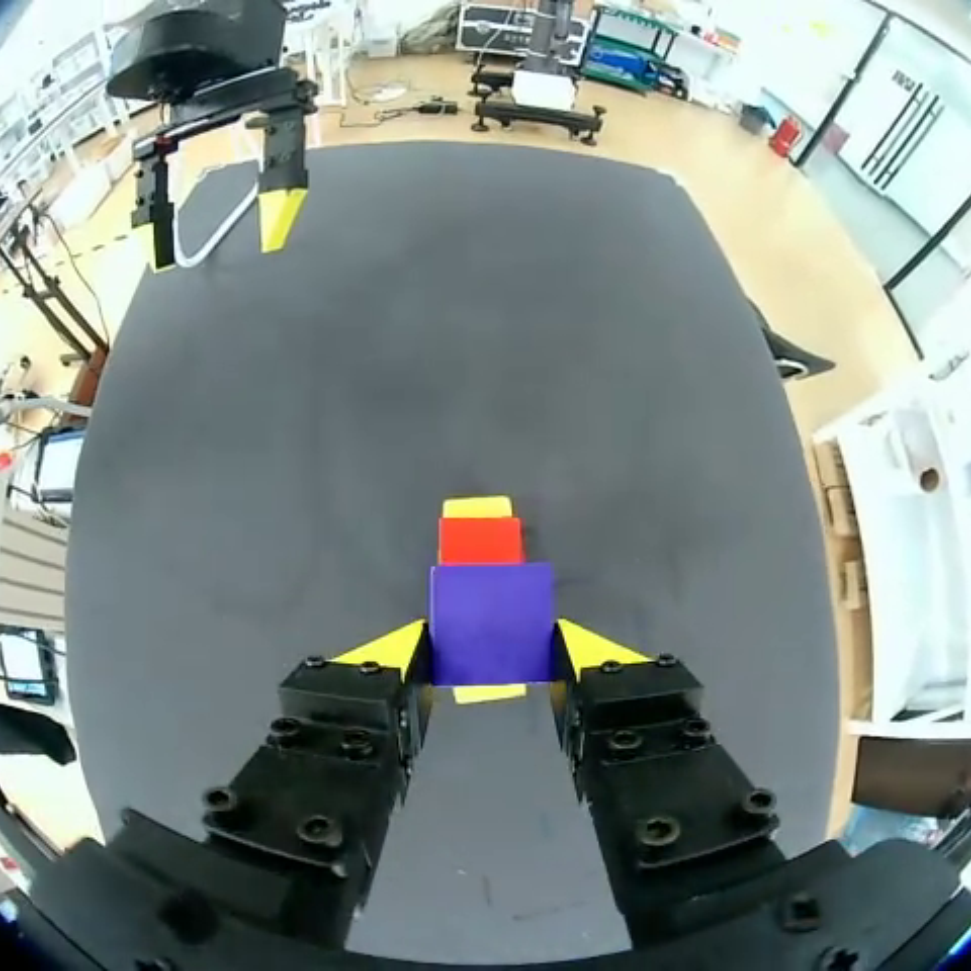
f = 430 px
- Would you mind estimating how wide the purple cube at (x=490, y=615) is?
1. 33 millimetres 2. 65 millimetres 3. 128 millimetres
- 1
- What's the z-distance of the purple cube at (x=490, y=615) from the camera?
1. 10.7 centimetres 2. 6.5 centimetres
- 1
